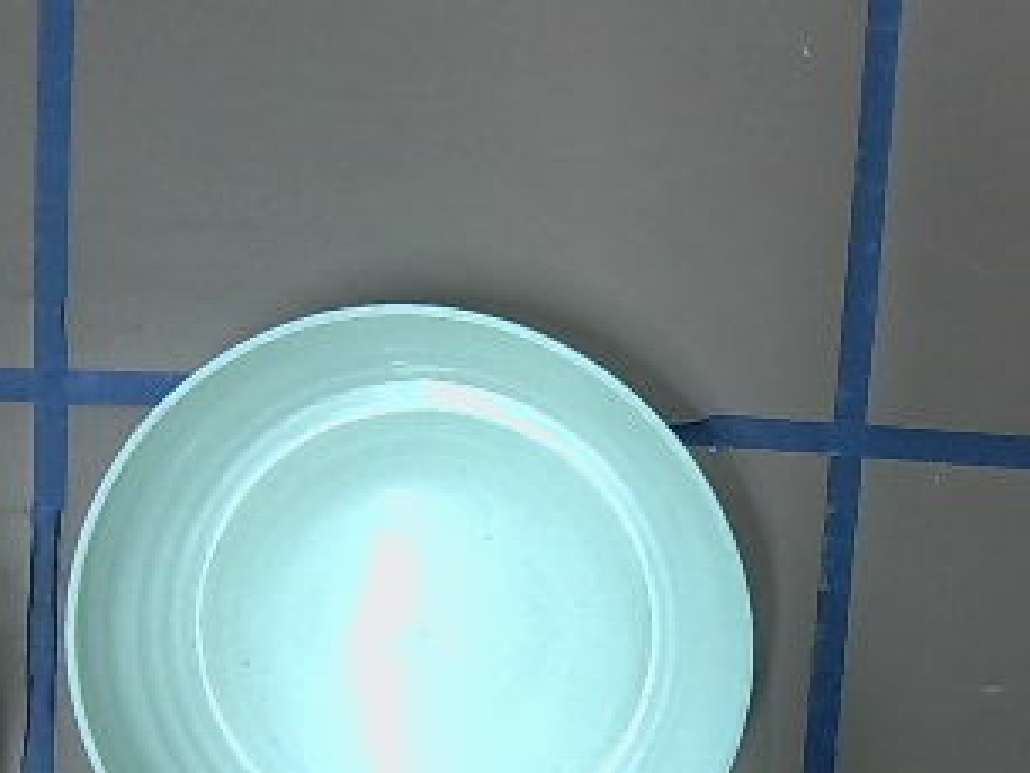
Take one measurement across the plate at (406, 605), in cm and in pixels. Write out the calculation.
True size ≈ 19.9 cm
Edge pixels: (83, 537), (739, 736)
Size in the image = sqrt((739 - 83)^2 + (736 - 537)^2) = 686 px
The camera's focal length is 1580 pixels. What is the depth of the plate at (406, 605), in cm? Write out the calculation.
Depth = focal length * true size / size in the image = 1580 * 19.9 / 686 = 45.8 cm
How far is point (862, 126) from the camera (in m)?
0.47
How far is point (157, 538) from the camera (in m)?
0.46
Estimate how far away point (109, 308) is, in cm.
47.1
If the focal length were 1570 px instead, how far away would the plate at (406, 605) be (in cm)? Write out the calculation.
Depth = focal length * true size / size in the image = 1570 * 19.9 / 686 = 45.5 cm
